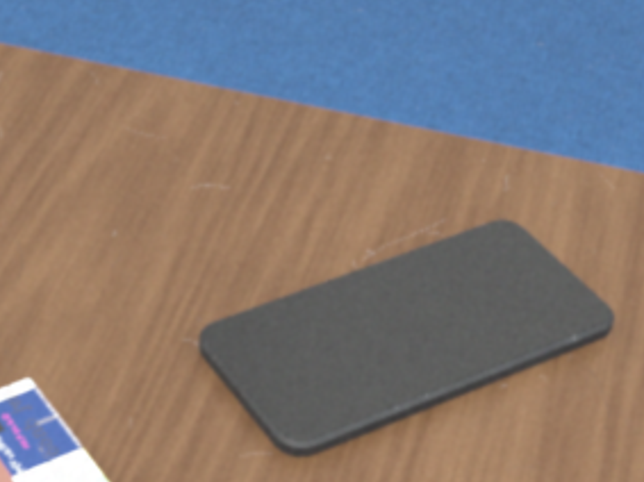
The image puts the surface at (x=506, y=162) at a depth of 74.6 centimetres.
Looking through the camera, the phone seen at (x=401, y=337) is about 64.5 centimetres away.
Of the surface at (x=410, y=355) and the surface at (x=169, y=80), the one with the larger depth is the surface at (x=169, y=80).
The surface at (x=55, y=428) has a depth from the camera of 55.8 centimetres.
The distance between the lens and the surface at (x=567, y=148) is 192.4 centimetres.
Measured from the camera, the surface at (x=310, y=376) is 62.5 centimetres away.
